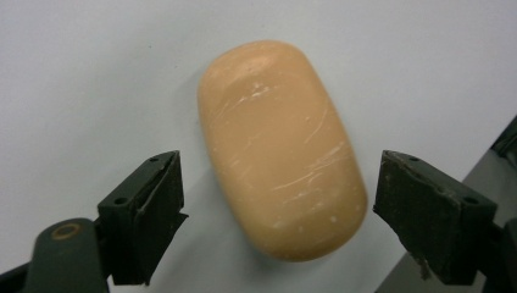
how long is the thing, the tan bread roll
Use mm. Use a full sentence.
From one end to the other, the tan bread roll is roughly 89 mm.

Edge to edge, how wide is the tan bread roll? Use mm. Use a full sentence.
In reality, the tan bread roll is 53 mm wide.

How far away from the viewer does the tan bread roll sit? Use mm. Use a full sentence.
The distance from the camera to the tan bread roll is 100 mm.

